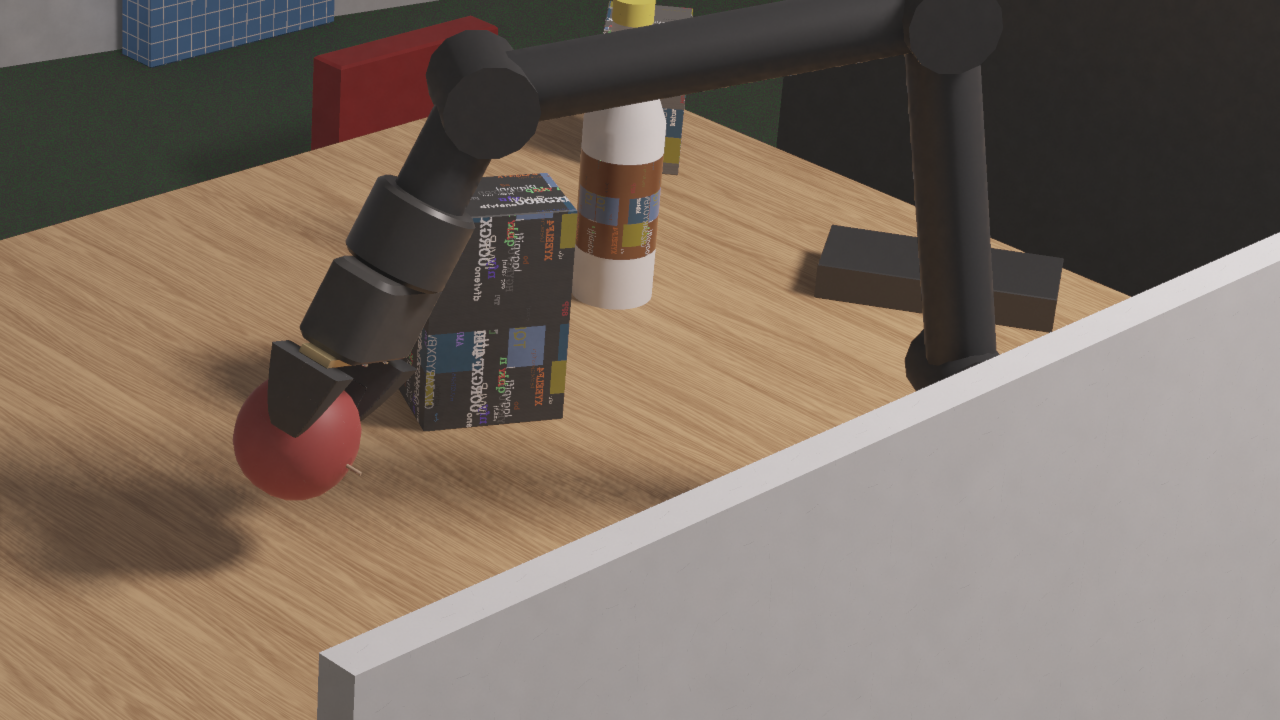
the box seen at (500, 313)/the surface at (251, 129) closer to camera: The box seen at (500, 313).
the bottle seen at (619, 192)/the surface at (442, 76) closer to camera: The surface at (442, 76).
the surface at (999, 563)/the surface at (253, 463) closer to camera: The surface at (999, 563).
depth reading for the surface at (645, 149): 211 cm.
